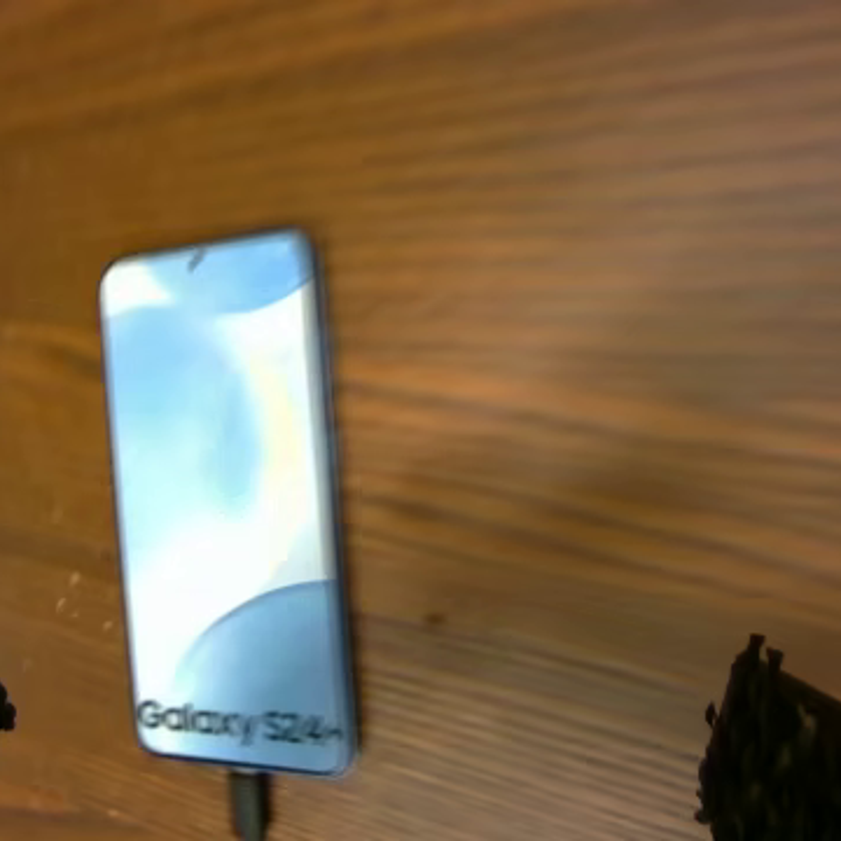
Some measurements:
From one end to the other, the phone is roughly 15.5 centimeters.
